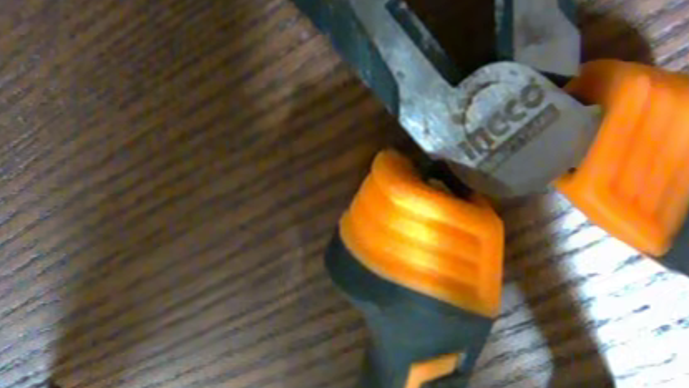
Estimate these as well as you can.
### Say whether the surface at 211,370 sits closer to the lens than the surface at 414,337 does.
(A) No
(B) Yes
(A) No

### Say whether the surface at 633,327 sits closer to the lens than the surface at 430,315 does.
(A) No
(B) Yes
(A) No

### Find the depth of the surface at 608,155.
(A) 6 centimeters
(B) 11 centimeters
(A) 6 centimeters

